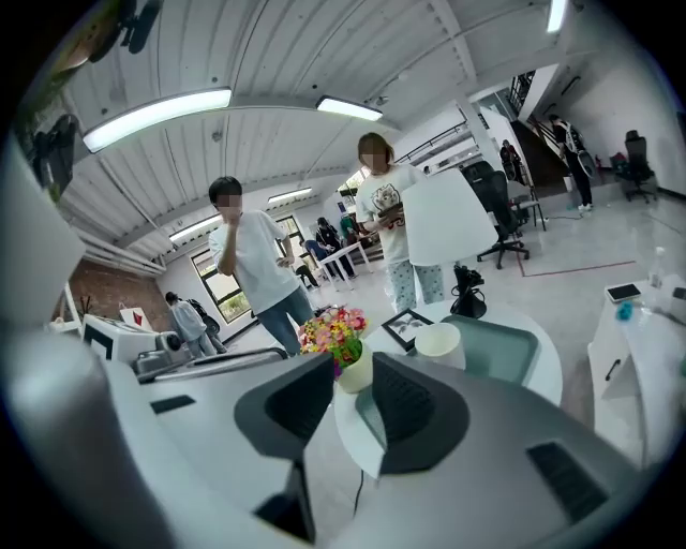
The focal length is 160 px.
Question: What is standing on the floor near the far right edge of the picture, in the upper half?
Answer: A black office chair

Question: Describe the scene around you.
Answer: You are in a bright, white indoor space with a ribbed ceiling, strip lights and several people standing around. Your gripper is in front of a round white table holding a pot of colourful flowers, a tray and other items. Two people stand just beyond the table, and there are office chairs and a staircase further back.

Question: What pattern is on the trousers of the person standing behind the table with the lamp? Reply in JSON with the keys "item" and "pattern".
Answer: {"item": "trousers", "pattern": "spots"}

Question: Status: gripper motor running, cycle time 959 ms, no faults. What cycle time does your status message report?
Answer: 959 ms

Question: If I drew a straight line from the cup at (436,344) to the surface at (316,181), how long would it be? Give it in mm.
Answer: The vector from the cup at (436,344) to the surface at (316,181) has a length of 4560 millimetres.

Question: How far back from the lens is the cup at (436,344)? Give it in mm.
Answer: The distance between the lens and the cup at (436,344) is 242 millimetres.

